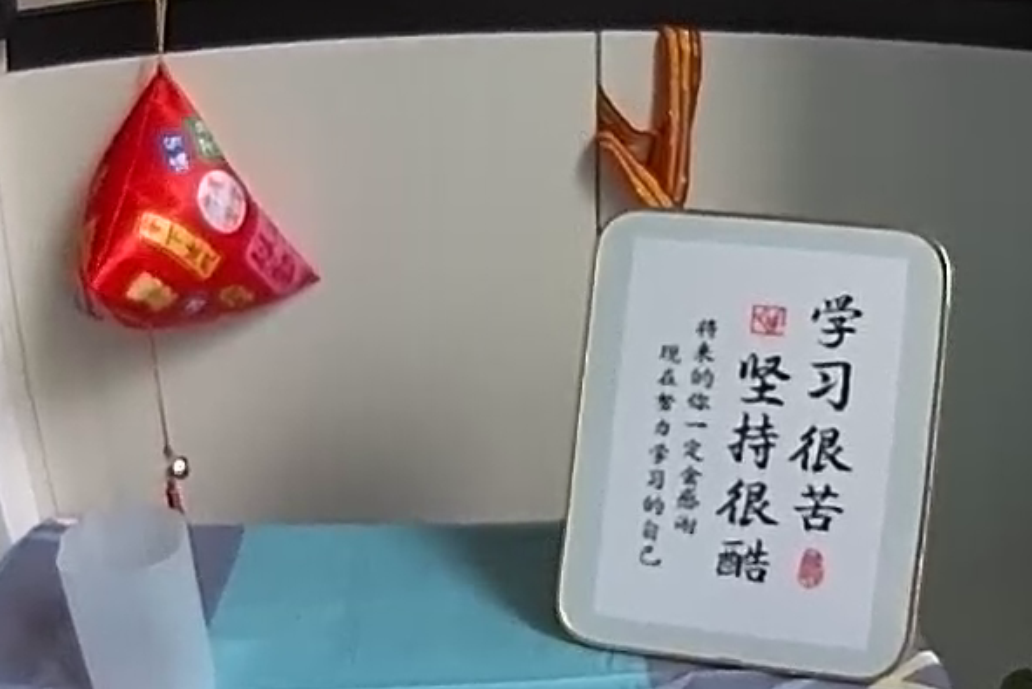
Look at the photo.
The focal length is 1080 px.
I'm wondering whether the framed calligraphy sign is less wide than 0.4 metres. Return a boolean.
True
How far does the camera sit from the framed calligraphy sign in m? Leave out the unit.
0.565
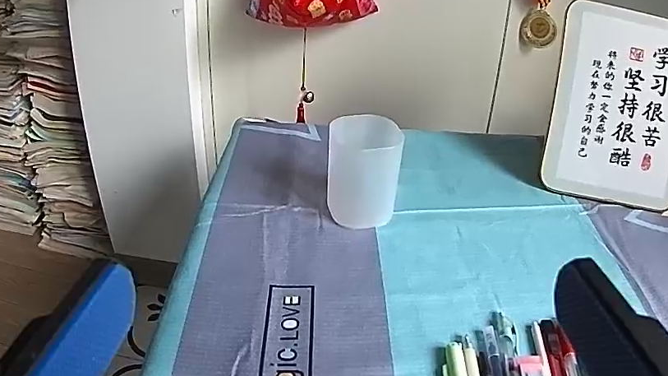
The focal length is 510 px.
I'm wondering whether the translucent white cup is less wide than 0.14 metres. Return a boolean.
True
How far does the camera sit from the framed calligraphy sign in m? Leave out the unit.
0.550
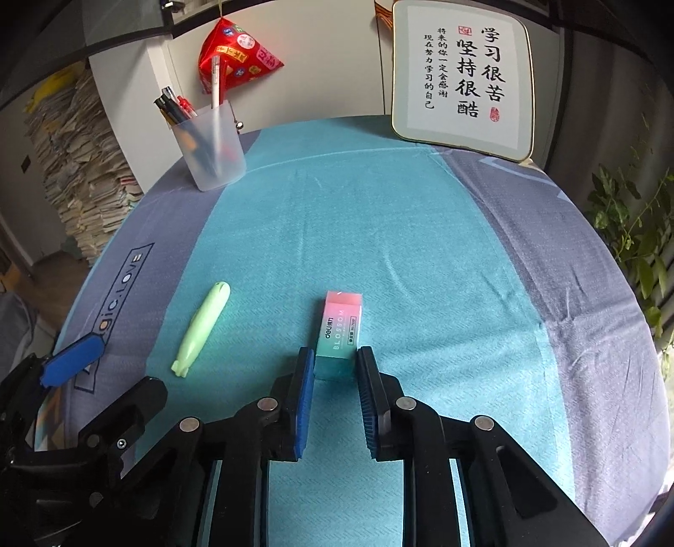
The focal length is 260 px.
How far does the camera sit from the bench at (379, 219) in m? Leave out the unit.
0.193
